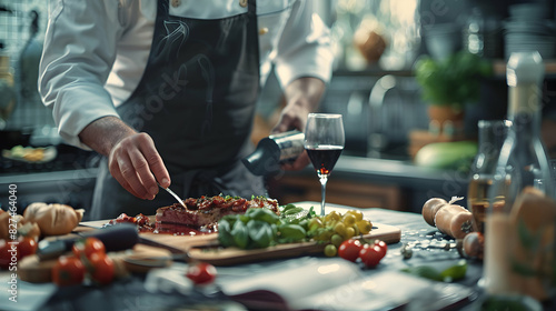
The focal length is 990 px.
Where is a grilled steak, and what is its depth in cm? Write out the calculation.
Pixel: (208, 211)
Edge pixels: (156, 219), (276, 201)
Size in the image = √((276 - 156)² + (219 - 201)²) = 121 px
True size ≈ 19.2 cm
Distance from the camera = focal length × true size / size in the image = 990 × 19.2 / 121 = 157.1 cm
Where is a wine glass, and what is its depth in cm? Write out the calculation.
Pixel: (324, 146)
Edge pixels: (323, 214), (325, 113)
Size in the image = √((325 - 323)² + (214 - 113)²) = 101 px
True size ≈ 16.4 cm
Distance from the camera = focal length × true size / size in the image = 990 × 16.4 / 101 = 160.8 cm
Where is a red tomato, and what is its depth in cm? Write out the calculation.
Pixel: (101, 268)
Edge pixels: (96, 252), (107, 283)
Size in the image = √((107 - 96)² + (283 - 252)²) = 33 px
True size ≈ 4.1 cm
Distance from the camera = focal length × true size / size in the image = 990 × 4.1 / 33 = 123.0 cm
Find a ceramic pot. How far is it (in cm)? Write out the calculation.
Pixel: (446, 119)
Edge pixels: (428, 110), (463, 127)
Size in the image = √((463 - 428)² + (127 - 110)²) = 39 px
True size ≈ 11.6 cm
Distance from the camera = focal length × true size / size in the image = 990 × 11.6 / 39 = 294.5 cm
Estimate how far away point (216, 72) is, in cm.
191.0
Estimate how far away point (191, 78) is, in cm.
188.3
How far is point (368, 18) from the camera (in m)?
3.525
